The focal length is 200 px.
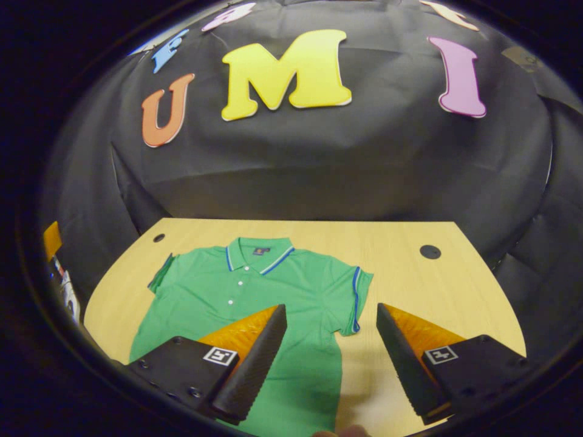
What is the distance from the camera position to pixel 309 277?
36.6cm

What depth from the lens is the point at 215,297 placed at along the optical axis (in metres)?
0.341

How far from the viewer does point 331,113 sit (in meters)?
0.388

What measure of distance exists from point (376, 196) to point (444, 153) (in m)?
0.228

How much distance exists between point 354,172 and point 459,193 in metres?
0.310

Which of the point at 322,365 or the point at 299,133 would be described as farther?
the point at 299,133

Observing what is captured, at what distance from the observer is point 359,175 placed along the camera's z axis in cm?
45.5

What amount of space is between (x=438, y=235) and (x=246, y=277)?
0.481m

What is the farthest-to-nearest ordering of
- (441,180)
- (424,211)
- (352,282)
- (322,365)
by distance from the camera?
(424,211) → (441,180) → (352,282) → (322,365)

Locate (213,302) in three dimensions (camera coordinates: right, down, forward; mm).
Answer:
(-161, 181, 328)

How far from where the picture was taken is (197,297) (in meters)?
0.335

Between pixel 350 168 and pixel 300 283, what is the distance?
0.324 meters

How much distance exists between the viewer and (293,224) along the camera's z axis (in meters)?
0.565

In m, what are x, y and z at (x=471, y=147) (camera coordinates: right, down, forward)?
(0.438, -0.215, 0.300)

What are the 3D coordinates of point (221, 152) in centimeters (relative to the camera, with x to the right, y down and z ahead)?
(-21.1, -21.5, 51.8)

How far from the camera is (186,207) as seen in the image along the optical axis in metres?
0.672

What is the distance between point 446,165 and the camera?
0.360 m

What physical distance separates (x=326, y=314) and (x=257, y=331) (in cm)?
22.1

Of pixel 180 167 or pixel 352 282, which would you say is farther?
pixel 180 167

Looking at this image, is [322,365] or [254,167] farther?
[254,167]

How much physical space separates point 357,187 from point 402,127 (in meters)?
0.214

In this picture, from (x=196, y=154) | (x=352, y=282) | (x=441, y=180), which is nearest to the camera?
(x=352, y=282)

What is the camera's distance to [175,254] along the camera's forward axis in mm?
503
